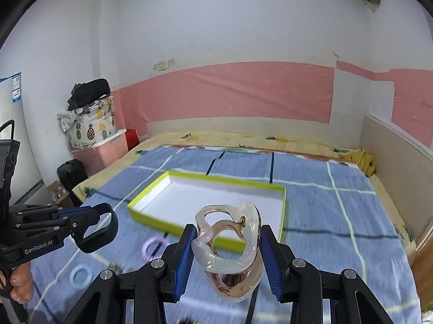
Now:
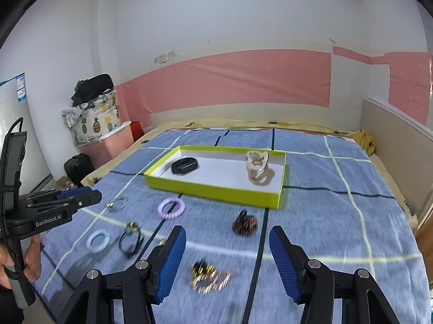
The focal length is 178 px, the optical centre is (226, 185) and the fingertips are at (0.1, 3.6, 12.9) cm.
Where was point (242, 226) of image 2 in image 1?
[232, 280]
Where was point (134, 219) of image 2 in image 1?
[117, 256]
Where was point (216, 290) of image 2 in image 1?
out of view
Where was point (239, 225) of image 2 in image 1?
[229, 279]
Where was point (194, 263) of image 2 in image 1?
[179, 320]
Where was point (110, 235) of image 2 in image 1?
[92, 272]
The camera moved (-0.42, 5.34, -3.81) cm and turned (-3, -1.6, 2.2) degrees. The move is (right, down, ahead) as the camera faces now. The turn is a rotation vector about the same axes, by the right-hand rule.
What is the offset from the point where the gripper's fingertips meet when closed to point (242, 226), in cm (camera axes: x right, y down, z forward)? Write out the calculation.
Same point in image 1: (232, 280)
Lens distortion: too large to triangulate
Depth ≈ 24.4 cm
Right of the camera ≈ 2.3 cm
Down from the camera ≈ 5.8 cm
Offset = (right, down, depth) − fingertips = (2.3, 5.8, 24.4) − (0.1, 3.6, 12.9) = (2.2, 2.2, 11.5) cm
Between the fingers? no
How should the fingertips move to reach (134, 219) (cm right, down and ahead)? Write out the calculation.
Same point in image 1: (117, 256)
Lens distortion: too large to triangulate
Depth ≈ 28.8 cm
Right of the camera ≈ -16.8 cm
Down from the camera ≈ 6.2 cm
Offset = (right, down, depth) − fingertips = (-16.8, 6.2, 28.8) − (0.1, 3.6, 12.9) = (-16.9, 2.6, 15.9) cm
Between the fingers? no
